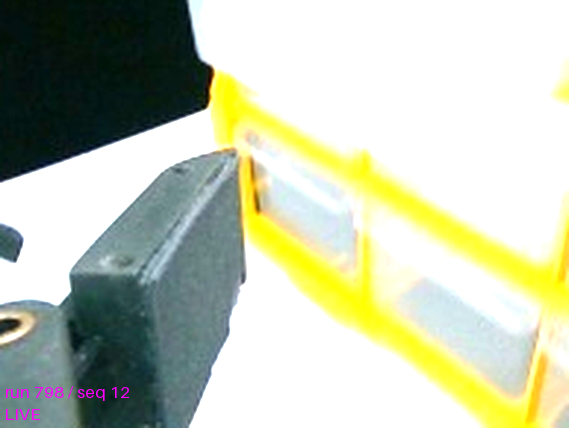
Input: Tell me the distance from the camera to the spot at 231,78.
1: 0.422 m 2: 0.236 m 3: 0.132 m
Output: 1
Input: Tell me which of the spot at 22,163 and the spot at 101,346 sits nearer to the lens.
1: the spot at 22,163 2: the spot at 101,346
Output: 2
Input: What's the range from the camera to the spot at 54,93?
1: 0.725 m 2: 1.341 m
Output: 2
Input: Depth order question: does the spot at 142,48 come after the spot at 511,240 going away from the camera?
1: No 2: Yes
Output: 2
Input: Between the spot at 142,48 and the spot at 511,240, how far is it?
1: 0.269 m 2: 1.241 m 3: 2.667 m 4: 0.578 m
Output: 2
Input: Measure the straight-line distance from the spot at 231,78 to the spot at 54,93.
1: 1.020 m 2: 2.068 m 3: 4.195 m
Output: 1
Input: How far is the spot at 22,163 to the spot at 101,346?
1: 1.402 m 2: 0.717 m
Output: 1
